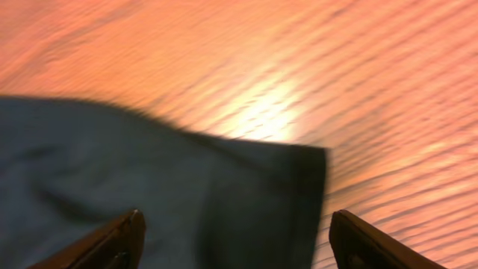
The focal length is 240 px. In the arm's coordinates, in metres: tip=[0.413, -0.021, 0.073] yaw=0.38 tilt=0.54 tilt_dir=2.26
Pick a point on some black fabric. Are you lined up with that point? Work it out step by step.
Black fabric: at (97, 161)
Spot straight below the gripper: (257, 191)
Gap right in the image: about -0.137 m
Gap up in the image: about 0.019 m
Image right, in the arm's axes = (cos(yaw), sin(yaw)) = (cos(0.38), sin(0.38)) = (0.929, 0.371)
Image up, in the arm's axes = (-sin(yaw), cos(yaw)) = (-0.371, 0.929)
Move = gap right * image right + gap up * image up = -0.137 * (0.929, 0.371) + 0.019 * (-0.371, 0.929) = (-0.134, -0.033) m
Target = tip + move = (0.413, -0.021) + (-0.134, -0.033) = (0.279, -0.054) m
Length of the move = sqrt((-0.134)^2 + (-0.033)^2) = 0.138 m
Lined up (within 0.02 m)? 0.138 >= 0.02, so no
